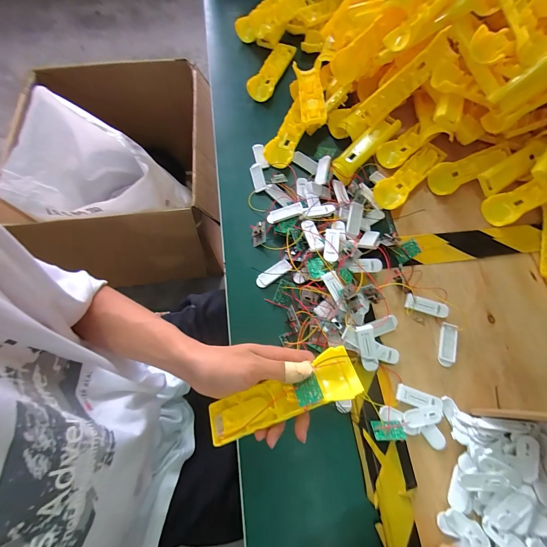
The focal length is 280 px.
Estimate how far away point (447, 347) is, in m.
0.38
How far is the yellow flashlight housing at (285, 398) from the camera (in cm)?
29.4
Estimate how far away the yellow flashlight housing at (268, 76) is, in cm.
58.2
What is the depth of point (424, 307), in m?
0.40
